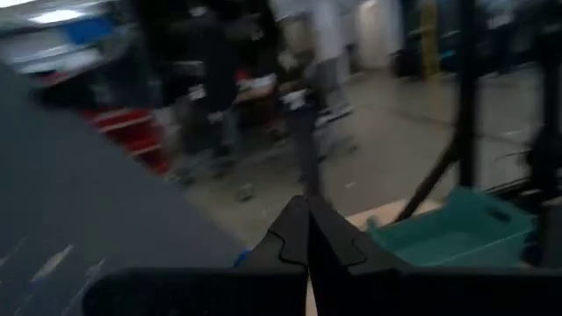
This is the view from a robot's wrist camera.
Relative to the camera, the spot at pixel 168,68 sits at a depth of 22.2 cm.
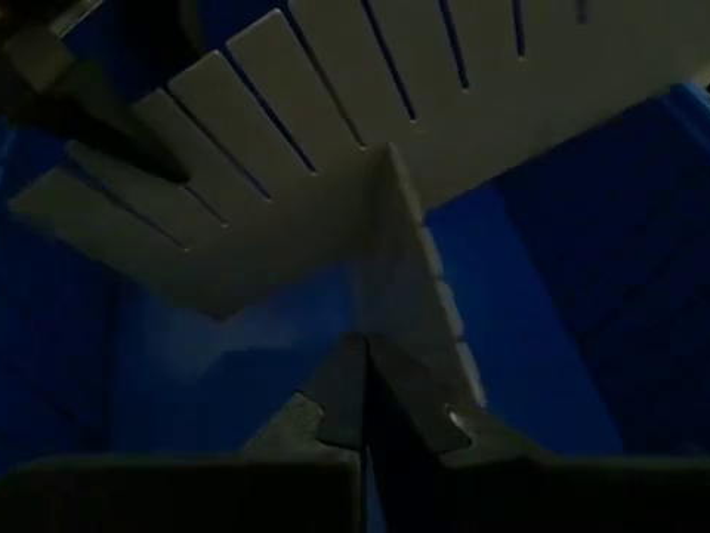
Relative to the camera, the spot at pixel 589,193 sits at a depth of 36.6 cm.
